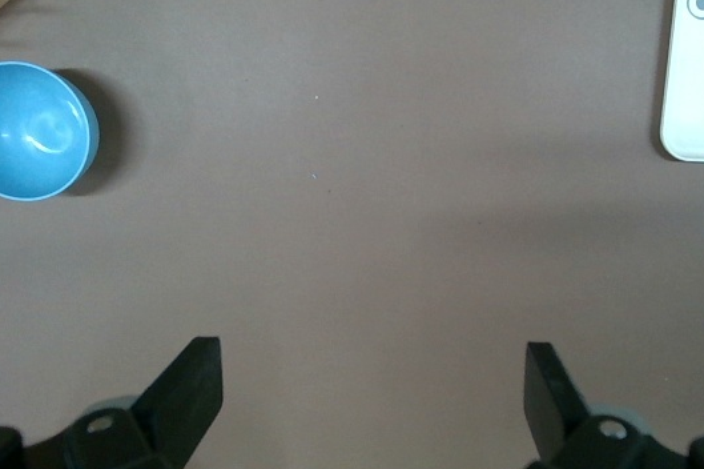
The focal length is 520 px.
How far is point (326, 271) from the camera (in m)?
0.58
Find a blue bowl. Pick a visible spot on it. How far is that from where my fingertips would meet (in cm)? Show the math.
Where the fingertips would meet: pixel (375, 370), depth ≈ 16.4 cm
Blue bowl: pixel (37, 125), depth ≈ 53.3 cm
Forward = object depth - fingertip depth = 53.3 - 16.4 = 36.9 cm
Right of the fingertips ≈ -37.5 cm
Down from the fingertips ≈ -11.3 cm
Total distance = √(forward² + right² + down²) = √(36.9² + (-37.5)² + (-11.3)²) = 53.8 cm
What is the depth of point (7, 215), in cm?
55.7
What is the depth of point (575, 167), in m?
0.57
